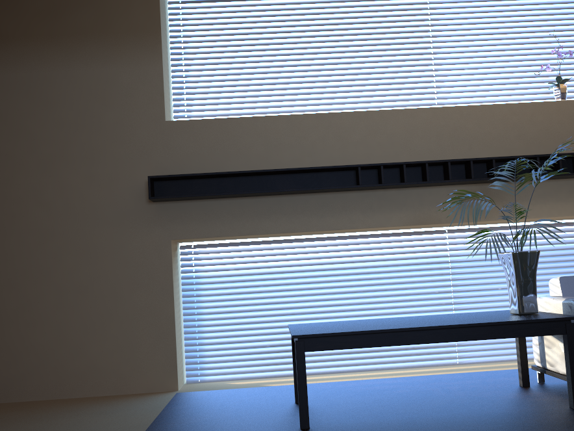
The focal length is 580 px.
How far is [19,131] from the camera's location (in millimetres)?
5487

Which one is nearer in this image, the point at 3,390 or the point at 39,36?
the point at 3,390

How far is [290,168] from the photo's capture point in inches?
217

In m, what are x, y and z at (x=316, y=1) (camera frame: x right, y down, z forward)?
(0.31, -2.22, 6.08)

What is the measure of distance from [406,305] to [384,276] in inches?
14.3

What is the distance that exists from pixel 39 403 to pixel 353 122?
3867mm

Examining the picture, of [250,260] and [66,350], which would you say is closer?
[66,350]

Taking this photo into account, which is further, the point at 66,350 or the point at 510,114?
the point at 510,114

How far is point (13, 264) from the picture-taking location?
535cm

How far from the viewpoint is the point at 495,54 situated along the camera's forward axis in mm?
6082

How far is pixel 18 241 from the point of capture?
5376mm

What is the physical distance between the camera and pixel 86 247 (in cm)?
539

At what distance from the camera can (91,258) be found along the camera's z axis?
212 inches

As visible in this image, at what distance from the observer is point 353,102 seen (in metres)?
5.97

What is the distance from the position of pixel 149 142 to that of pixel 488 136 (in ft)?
10.7

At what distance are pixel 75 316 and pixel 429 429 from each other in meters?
3.40

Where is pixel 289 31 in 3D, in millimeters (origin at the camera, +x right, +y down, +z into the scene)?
(31, -1899, 6032)

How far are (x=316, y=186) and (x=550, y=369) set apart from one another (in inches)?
99.5

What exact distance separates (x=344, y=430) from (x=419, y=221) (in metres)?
2.49

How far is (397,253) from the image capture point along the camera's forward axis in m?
5.81

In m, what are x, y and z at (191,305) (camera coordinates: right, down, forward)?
(-0.95, 0.90, 5.72)
